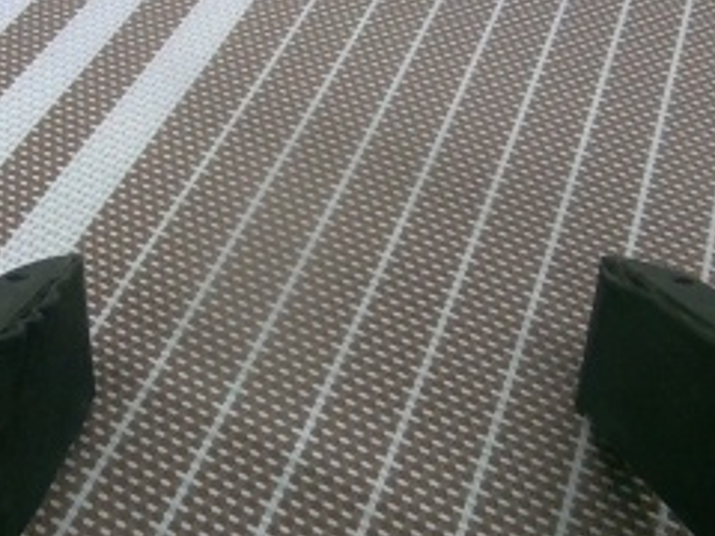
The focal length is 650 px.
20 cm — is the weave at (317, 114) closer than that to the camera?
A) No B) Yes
B
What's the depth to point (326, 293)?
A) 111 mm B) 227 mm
A
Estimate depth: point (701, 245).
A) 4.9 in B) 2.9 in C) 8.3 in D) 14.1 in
A
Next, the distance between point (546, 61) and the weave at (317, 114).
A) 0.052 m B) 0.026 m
A
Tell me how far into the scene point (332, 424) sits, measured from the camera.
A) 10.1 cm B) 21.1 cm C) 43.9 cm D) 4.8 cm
A
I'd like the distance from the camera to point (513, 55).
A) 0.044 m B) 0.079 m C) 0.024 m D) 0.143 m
D
